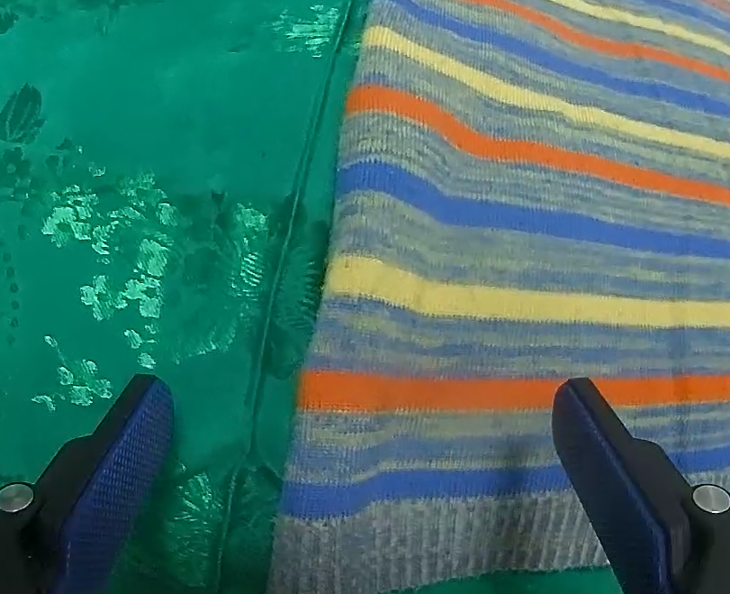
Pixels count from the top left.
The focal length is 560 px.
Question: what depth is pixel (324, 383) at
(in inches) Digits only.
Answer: 5.1

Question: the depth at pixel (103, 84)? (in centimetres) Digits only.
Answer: 15.4

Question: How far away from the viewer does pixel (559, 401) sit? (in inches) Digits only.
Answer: 4.6

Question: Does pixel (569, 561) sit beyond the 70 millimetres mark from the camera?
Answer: Yes

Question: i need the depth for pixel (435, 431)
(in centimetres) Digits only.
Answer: 13.9

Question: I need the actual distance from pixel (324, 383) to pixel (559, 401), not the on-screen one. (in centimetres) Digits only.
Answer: 5.4

